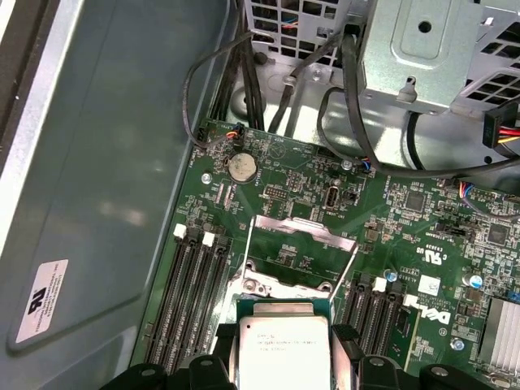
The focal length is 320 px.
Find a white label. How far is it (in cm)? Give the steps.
Pixel: (45, 300)
Endpoints: (30, 338), (55, 261)
Span in the image = √((55 - 30)² + (338 - 261)²) = 81 px
Actual span ≈ 3.0 cm
Distance from the camera = focal length × actual span / span in the image = 320 × 3.0 / 81 = 11.9 cm
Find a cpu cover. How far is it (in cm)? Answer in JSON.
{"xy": [301, 226], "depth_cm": 22.5}
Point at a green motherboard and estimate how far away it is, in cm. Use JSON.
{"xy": [309, 187], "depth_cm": 22.9}
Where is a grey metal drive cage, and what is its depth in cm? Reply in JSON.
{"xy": [430, 49], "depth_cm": 14.8}
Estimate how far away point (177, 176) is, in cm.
22.9
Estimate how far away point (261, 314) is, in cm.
14.8
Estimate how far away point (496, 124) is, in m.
0.184
